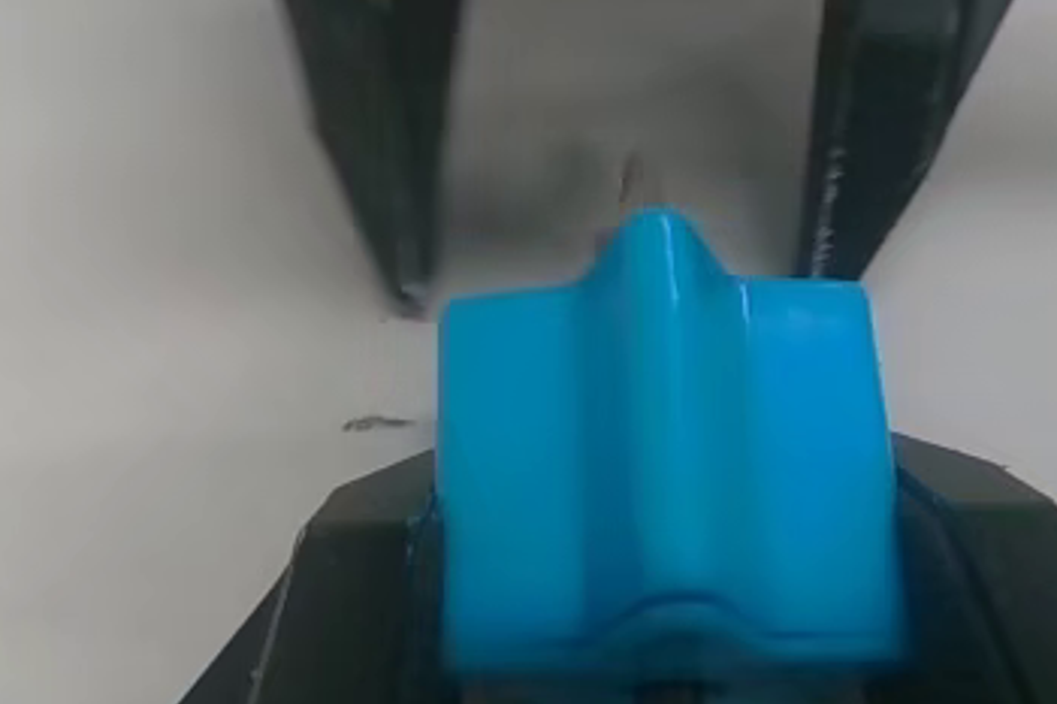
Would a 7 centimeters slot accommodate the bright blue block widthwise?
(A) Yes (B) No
A
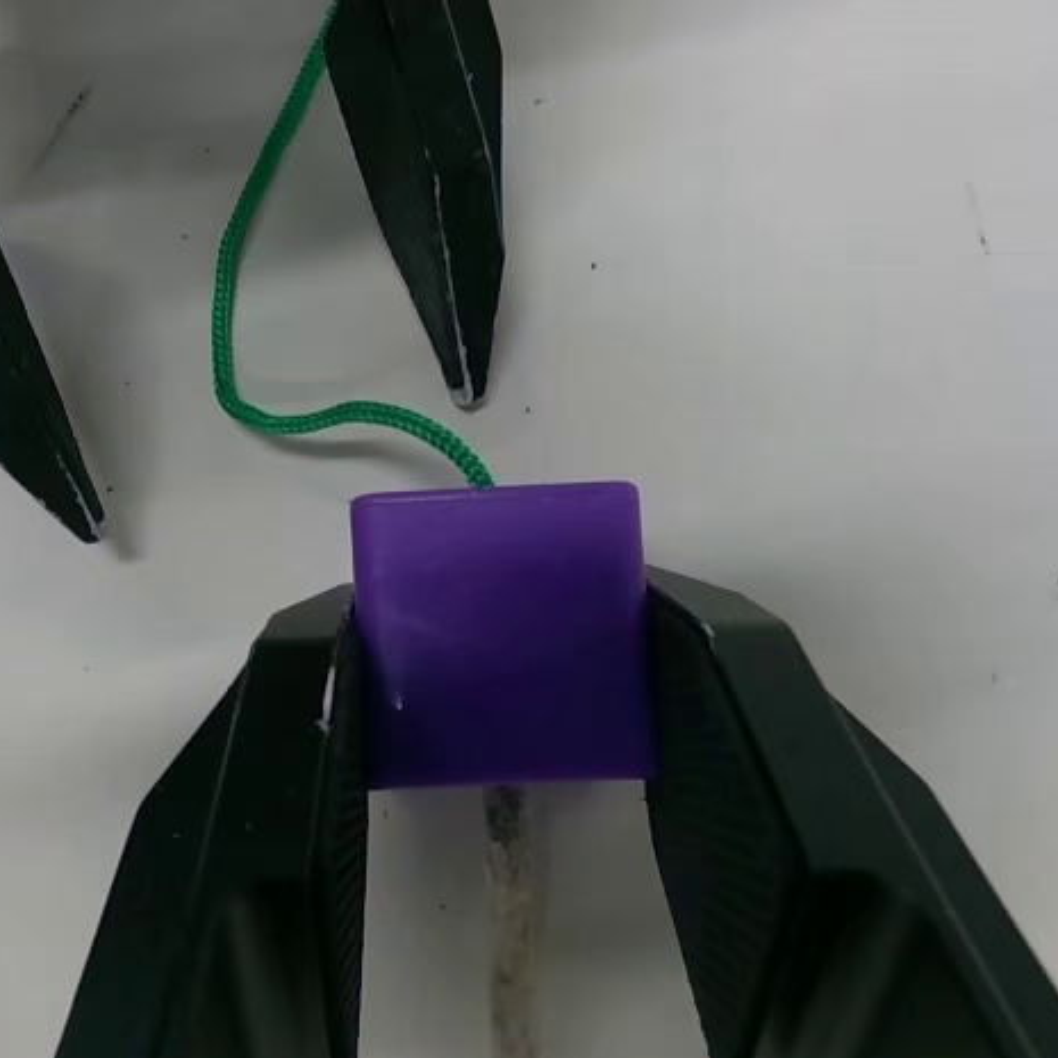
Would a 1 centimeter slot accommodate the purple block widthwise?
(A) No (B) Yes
A
